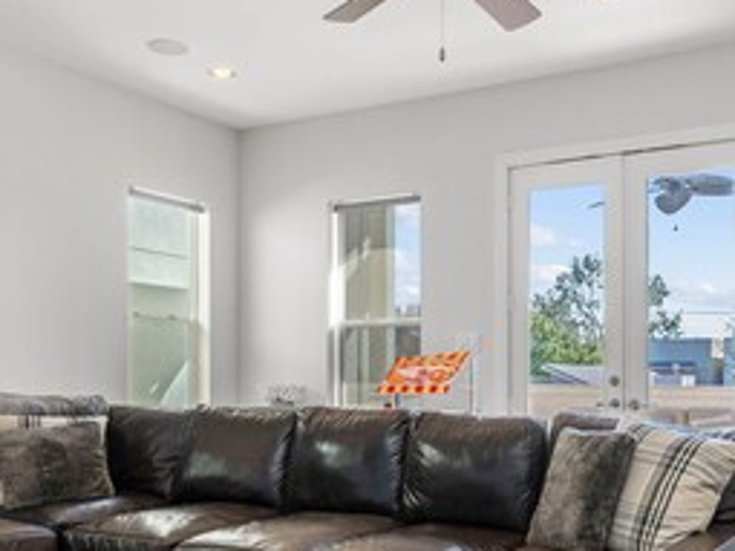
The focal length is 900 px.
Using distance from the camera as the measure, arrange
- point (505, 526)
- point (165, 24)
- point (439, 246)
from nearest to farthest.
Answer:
1. point (505, 526)
2. point (165, 24)
3. point (439, 246)

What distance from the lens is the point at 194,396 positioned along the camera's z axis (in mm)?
6368

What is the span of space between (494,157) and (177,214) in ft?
7.40

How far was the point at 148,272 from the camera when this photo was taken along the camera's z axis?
241 inches

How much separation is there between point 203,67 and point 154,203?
1106 millimetres

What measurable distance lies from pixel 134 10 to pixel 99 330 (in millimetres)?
1970

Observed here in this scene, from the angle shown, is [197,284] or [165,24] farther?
[197,284]

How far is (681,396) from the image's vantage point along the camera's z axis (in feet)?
16.2

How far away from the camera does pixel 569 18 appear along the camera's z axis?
4.70 m

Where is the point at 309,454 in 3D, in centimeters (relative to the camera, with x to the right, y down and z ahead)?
(-26, 82, 400)

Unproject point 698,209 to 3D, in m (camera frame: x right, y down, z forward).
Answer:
(1.87, -0.36, 5.01)

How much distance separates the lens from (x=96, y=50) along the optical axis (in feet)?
17.3

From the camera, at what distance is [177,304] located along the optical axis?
20.8ft

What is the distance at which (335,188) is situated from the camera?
20.9 ft

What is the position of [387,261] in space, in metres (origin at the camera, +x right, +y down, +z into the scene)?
(0.15, -0.08, 6.19)

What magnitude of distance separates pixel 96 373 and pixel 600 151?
335 centimetres

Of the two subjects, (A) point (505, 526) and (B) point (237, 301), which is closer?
(A) point (505, 526)

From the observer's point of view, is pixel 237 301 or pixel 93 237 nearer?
pixel 93 237

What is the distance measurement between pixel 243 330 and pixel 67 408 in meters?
2.17

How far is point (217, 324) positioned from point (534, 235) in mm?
2406

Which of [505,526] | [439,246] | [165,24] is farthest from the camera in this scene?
[439,246]

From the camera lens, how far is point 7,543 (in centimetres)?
353

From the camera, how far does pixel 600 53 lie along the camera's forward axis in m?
5.17
